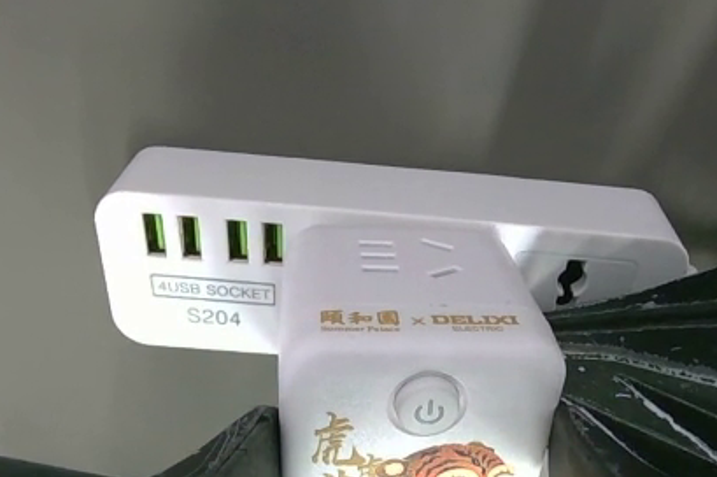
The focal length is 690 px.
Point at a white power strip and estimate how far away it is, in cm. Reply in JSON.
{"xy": [197, 227], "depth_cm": 17.8}
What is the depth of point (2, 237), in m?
0.214
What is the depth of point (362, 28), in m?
0.178
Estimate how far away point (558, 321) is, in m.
0.178
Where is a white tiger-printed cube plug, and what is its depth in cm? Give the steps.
Location: (423, 369)
Edge pixels: (279, 384), (561, 384)
Size in pixels = 561 − 279 = 282 px
Actual size ≈ 5.5 cm
Depth = focal length × actual size / size in pixels = 690 × 5.5 / 282 = 13.5 cm
